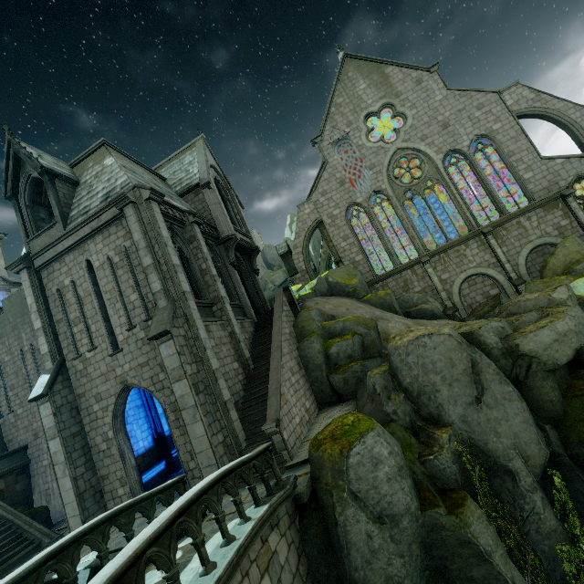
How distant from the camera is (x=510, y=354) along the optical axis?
9.80 m

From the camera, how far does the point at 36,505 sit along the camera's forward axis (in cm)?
1714

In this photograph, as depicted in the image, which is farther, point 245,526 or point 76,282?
point 76,282

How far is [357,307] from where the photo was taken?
18906mm

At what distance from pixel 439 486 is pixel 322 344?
8.48 m

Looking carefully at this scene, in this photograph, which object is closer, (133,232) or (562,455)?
(562,455)

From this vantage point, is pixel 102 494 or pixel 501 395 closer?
pixel 501 395

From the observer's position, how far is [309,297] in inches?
835

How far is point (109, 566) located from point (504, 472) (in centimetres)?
1011

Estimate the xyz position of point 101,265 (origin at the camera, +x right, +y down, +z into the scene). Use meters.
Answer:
(-8.77, -1.24, 13.45)

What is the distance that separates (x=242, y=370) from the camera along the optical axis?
47.3 ft

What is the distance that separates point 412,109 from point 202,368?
27025 millimetres

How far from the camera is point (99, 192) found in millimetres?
14344

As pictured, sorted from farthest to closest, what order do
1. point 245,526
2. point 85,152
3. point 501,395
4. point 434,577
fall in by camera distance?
point 85,152
point 501,395
point 434,577
point 245,526

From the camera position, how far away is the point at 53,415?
1224 centimetres

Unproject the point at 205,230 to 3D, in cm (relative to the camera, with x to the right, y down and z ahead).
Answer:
(-522, -373, 1769)

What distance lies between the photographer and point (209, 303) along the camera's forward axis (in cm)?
1480

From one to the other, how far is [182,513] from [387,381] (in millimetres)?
7996

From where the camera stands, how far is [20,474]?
56.6ft

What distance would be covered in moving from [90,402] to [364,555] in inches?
492

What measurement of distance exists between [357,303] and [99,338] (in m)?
14.7

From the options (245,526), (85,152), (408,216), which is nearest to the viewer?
(245,526)

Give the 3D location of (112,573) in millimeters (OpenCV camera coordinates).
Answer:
(-2197, 3450, 3578)
